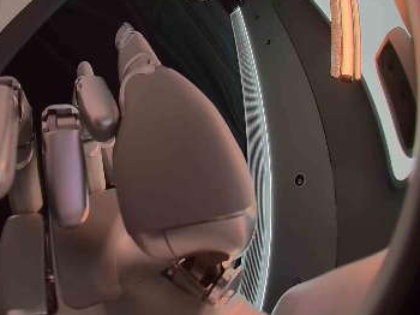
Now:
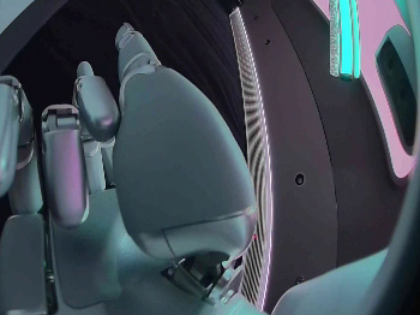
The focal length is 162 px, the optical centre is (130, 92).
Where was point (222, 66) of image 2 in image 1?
[223, 66]
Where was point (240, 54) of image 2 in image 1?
[240, 52]
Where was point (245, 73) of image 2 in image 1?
[245, 70]
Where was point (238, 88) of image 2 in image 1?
[238, 86]
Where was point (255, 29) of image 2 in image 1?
[255, 29]
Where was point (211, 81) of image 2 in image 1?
[212, 80]
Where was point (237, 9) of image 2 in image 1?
[238, 8]
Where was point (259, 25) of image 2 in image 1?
[260, 25]
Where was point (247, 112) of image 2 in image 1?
[247, 109]
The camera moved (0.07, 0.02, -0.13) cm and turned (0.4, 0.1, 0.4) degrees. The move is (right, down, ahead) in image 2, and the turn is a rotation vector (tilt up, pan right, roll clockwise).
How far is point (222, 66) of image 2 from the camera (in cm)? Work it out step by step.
In image 1: (223, 66)
Lens distortion: too large to triangulate
Estimated depth ≈ 149.6 cm
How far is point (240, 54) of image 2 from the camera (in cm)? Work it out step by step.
In image 1: (240, 52)
Lens distortion: too large to triangulate
Estimated depth ≈ 199.1 cm
